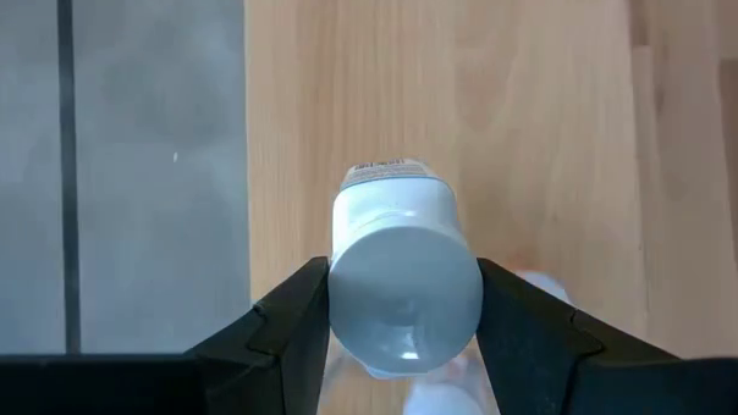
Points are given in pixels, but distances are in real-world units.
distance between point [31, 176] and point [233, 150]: 721 millimeters
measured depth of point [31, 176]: 1243 millimeters
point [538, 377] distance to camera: 70 millimeters
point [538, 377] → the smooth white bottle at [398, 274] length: 37 millimeters
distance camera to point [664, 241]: 301 millimeters
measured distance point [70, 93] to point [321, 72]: 1374 millimeters
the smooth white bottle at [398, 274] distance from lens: 95 millimeters
